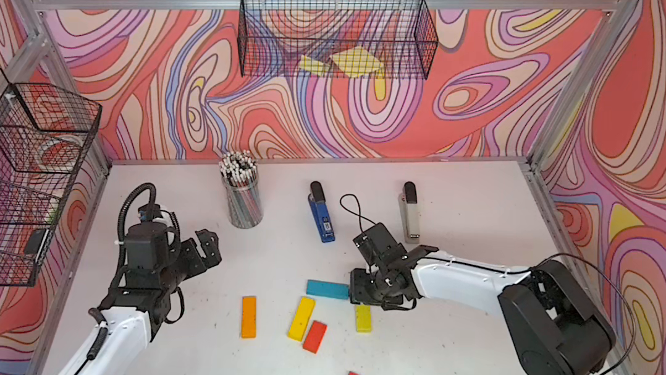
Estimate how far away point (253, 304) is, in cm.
95.4
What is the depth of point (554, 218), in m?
1.161
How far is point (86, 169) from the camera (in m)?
1.188
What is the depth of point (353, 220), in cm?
108.7
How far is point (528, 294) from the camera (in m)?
0.515
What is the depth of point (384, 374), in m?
0.872
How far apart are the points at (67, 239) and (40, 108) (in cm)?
31.1
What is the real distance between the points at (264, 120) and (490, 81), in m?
0.564
